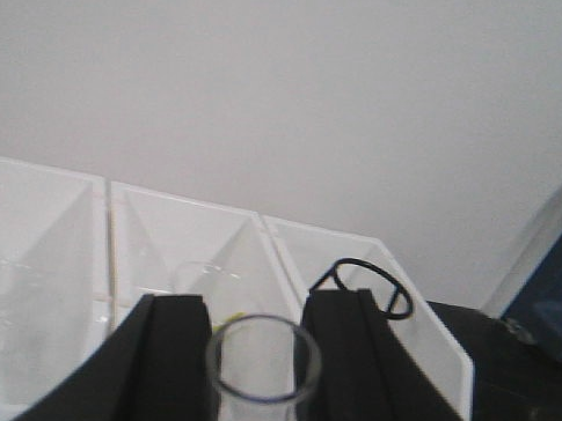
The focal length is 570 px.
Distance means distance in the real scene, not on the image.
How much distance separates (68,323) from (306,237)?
279mm

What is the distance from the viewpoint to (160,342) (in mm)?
97

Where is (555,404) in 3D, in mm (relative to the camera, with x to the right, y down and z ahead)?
(334, 237, 733)

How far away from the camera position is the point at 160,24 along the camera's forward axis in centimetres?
51.4

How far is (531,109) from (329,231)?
29.2cm

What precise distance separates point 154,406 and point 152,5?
18.94 inches

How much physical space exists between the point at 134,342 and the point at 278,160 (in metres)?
0.541

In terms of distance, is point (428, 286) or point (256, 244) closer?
point (256, 244)

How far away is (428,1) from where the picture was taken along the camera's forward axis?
1.902 ft

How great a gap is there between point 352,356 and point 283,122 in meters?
0.525

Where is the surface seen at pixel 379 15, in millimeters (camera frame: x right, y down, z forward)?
(98, -195, 572)

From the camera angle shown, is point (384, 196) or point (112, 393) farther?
point (384, 196)

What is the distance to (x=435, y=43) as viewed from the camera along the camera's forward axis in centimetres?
60.8

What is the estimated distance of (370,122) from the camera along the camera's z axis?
2.091 ft

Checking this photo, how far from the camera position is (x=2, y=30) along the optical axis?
478 mm

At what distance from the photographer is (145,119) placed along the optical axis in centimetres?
55.8

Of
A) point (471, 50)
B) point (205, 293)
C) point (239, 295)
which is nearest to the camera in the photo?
point (239, 295)

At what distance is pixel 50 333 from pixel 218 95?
279mm

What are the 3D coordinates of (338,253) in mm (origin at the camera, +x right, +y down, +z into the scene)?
(62, 48, 633)

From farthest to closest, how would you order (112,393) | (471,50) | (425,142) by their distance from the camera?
(425,142) → (471,50) → (112,393)

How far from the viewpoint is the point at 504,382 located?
2.382 ft

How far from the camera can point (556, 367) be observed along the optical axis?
2.665 ft

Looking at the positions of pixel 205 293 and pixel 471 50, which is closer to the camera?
pixel 205 293
